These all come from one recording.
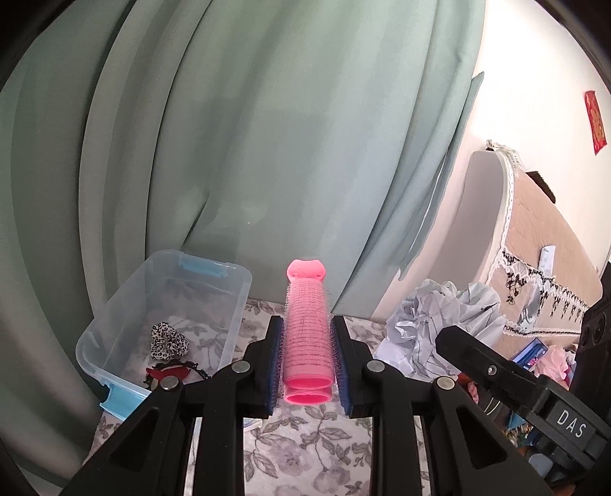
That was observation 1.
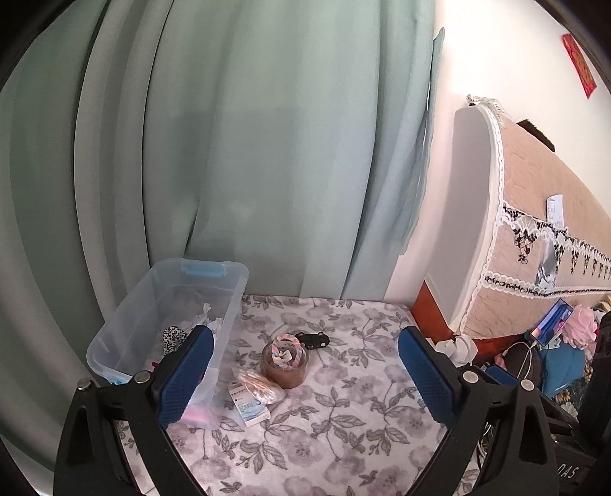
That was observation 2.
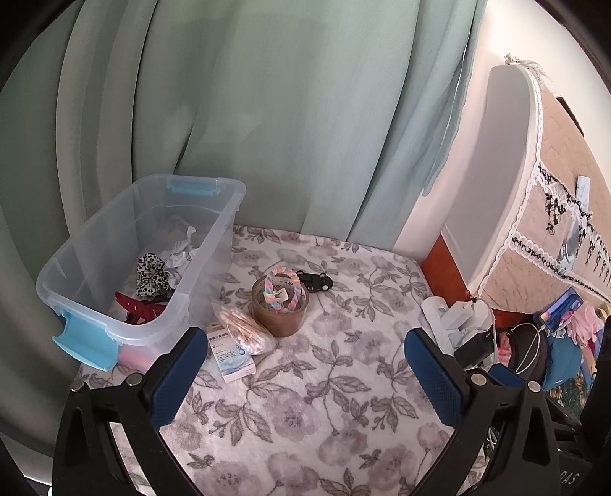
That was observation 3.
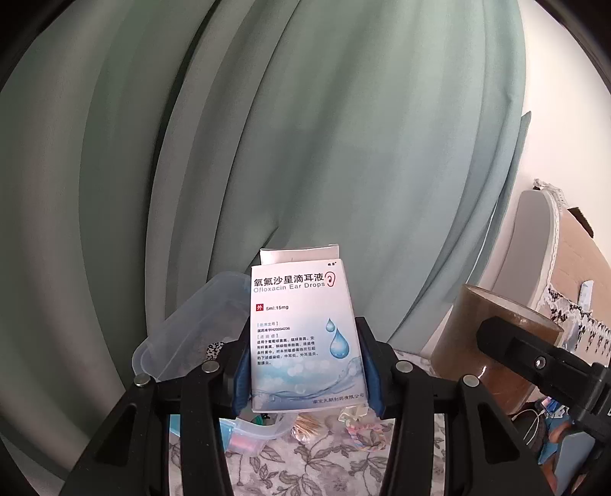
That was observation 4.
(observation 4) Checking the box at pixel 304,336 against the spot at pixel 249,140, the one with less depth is the box at pixel 304,336.
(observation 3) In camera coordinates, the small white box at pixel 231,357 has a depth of 0.269 m.
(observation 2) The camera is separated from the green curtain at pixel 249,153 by 0.378 m.
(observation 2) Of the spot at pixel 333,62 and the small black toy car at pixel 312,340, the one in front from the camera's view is the spot at pixel 333,62.
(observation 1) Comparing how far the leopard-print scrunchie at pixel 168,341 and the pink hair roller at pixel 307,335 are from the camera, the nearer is the pink hair roller.
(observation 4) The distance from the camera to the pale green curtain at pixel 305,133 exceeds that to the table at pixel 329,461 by 0.124 m.
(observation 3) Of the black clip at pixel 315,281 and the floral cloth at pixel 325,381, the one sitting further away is the black clip.
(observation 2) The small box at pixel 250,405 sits 0.320 m from the camera.
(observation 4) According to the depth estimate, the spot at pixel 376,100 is 0.329 m from the camera.
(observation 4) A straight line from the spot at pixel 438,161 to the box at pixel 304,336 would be 0.429 m long.
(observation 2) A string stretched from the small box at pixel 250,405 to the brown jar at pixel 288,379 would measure 0.080 m.
